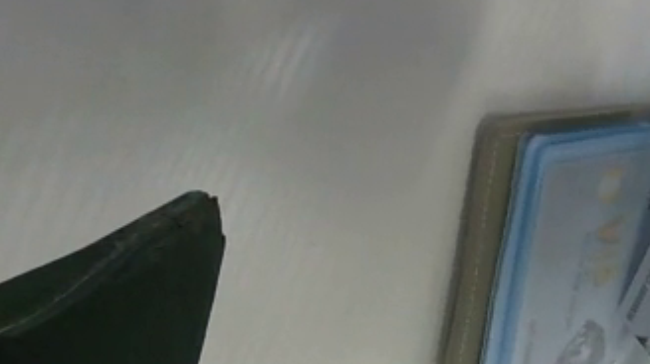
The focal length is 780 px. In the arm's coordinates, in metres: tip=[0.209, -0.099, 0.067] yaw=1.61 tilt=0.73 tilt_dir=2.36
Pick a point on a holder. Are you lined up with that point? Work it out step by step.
Holder: pixel (488, 268)
Where the gripper would land if lowered straight down: (319, 114)
Offset right in the image ≈ 0.051 m
Offset up in the image ≈ -0.063 m
Image right, in the arm's axes = (cos(yaw), sin(yaw)) = (cos(1.61), sin(1.61)) = (-0.039, 0.999)
Image up, in the arm's axes = (-sin(yaw), cos(yaw)) = (-0.999, -0.039)
Move = offset right · image right + offset up · image up = 0.051 · (-0.039, 0.999) + (-0.063) · (-0.999, -0.039) = (0.061, 0.053) m
New position = tip + move = (0.209, -0.099) + (0.061, 0.053) = (0.270, -0.046) m
Distance to move = √(0.061² + 0.053²) = 0.081 m
Lined up (within 0.02 m)? 0.081 ≥ 0.02, so no
